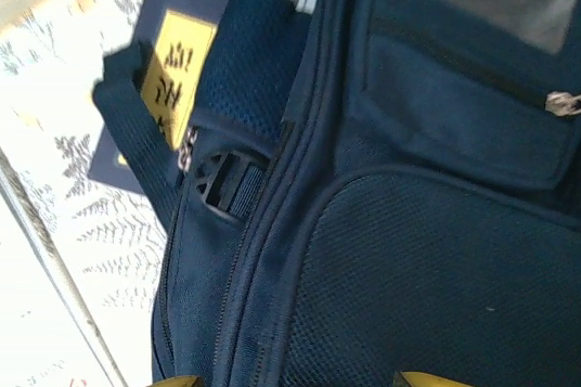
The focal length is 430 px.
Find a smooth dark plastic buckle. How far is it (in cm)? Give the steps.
Location: (222, 176)
Endpoints: (213, 210), (240, 151)
Size in the image = sqrt((240 - 213)^2 + (210 - 151)^2) = 65 px
Physical size: about 2.9 cm
Depth = focal length * physical size / size in the image = 430 * 2.9 / 65 = 19.2 cm
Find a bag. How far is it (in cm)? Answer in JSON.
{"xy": [417, 237], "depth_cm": 16.8}
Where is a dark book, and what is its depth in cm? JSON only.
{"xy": [184, 4], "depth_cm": 24.1}
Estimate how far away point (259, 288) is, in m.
0.164
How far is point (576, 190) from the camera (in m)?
0.193
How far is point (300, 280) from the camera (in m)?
0.155
